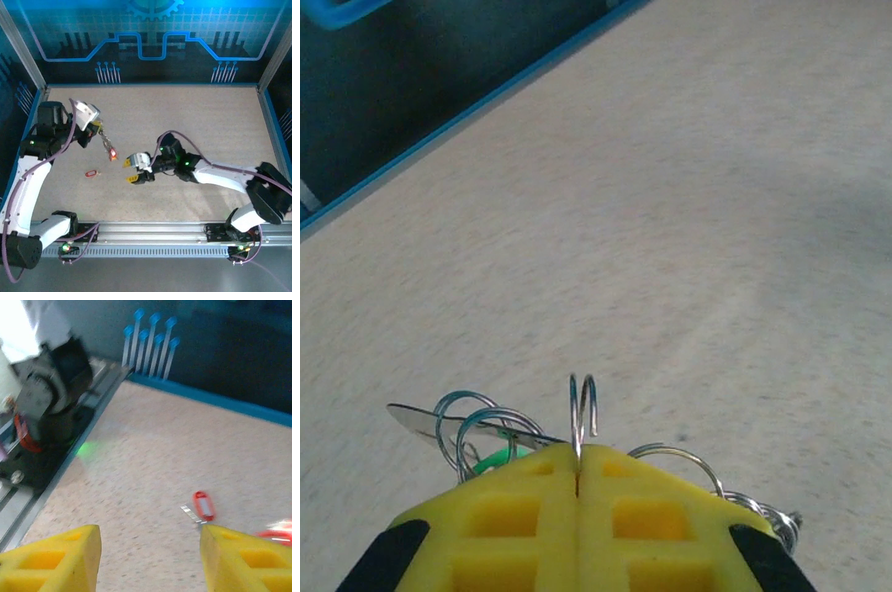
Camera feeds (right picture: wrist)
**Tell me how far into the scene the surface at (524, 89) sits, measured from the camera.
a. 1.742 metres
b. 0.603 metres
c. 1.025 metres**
b

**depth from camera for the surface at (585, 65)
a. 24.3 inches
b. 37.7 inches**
a

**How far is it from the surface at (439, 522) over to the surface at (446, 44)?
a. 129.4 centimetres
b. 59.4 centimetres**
b

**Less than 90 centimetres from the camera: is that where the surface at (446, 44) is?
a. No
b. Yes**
b

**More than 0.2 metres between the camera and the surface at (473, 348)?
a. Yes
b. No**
a

